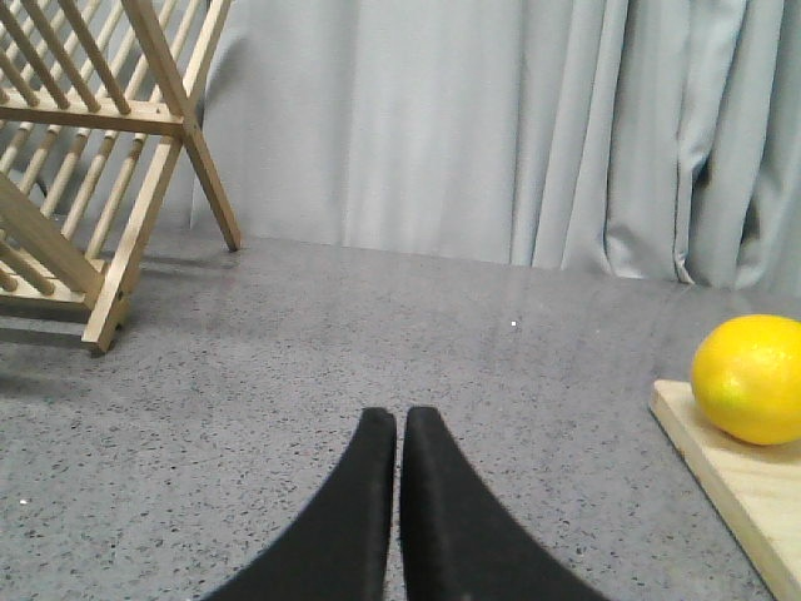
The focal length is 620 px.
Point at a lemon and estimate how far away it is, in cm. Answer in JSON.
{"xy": [746, 363], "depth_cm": 30.5}
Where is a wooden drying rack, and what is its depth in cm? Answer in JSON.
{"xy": [54, 274], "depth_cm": 35.8}
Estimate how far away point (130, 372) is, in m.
0.373
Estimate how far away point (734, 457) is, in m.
0.311
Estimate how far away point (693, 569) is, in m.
0.257
